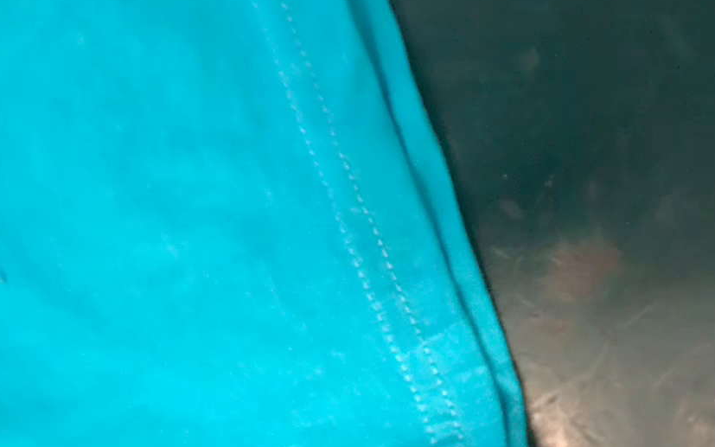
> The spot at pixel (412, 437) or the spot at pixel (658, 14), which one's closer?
the spot at pixel (658, 14)
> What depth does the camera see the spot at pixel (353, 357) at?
12.7 cm
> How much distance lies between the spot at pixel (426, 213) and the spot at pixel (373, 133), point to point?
1.8 cm
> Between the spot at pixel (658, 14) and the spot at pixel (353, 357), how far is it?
8.7 cm
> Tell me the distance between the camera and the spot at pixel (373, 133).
11.5 cm
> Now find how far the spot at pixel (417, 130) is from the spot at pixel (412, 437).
6.3 cm
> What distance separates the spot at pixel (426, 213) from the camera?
11.6 cm
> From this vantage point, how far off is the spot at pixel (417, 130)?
11.3 cm
